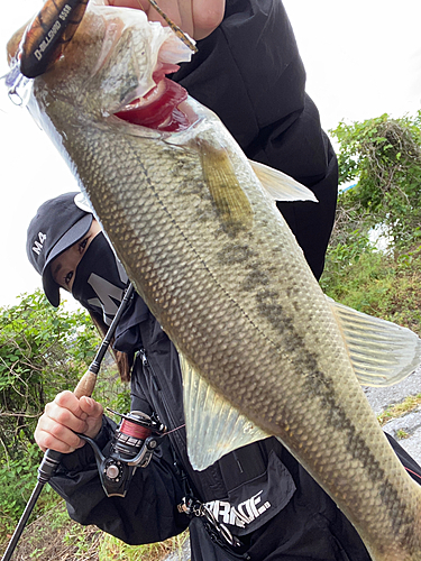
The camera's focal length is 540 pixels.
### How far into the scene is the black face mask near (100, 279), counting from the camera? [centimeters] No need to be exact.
approx. 90 centimeters

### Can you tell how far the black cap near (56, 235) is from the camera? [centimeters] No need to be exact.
approx. 90 centimeters

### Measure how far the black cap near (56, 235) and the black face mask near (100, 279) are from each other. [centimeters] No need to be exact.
approx. 10 centimeters

